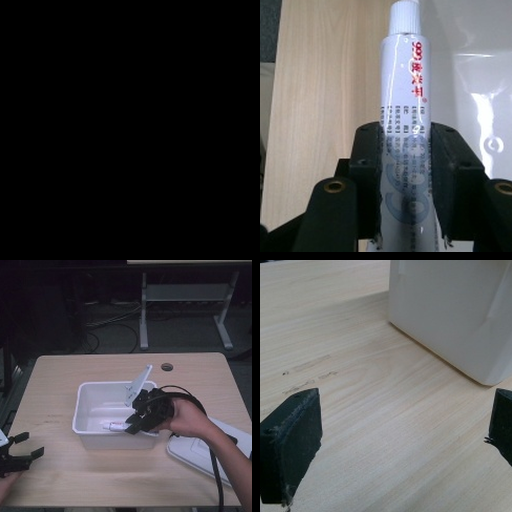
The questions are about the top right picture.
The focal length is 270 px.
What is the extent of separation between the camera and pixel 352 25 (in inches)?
12.70

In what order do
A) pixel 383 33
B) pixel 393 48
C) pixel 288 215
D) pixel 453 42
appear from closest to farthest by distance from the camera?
pixel 393 48, pixel 288 215, pixel 453 42, pixel 383 33

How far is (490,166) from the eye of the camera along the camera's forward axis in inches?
10.68

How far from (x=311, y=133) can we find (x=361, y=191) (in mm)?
222

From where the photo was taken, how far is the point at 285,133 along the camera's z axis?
285mm

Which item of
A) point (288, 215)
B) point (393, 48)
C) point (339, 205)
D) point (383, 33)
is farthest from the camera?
point (383, 33)

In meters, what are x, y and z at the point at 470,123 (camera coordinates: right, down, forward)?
(0.089, -0.003, 0.283)

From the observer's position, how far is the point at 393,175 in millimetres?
93

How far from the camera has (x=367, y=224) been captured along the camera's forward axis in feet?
0.26

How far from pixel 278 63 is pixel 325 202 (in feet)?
0.93

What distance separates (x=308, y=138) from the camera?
11.17 inches

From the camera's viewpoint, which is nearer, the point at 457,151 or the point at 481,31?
the point at 457,151

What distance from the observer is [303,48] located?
313mm

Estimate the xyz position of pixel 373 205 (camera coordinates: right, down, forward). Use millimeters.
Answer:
(-4, 23, 77)

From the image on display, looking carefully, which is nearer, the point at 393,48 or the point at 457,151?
the point at 457,151

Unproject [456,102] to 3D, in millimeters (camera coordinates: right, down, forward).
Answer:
(75, -25, 289)

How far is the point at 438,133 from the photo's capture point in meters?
0.09

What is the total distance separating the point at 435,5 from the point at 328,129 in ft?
0.53

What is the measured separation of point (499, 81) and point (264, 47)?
1.00 meters

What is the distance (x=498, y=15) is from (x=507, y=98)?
0.09 m

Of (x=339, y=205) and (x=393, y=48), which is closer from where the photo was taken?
(x=339, y=205)

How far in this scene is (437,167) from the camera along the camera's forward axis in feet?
0.29

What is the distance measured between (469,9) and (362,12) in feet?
0.46
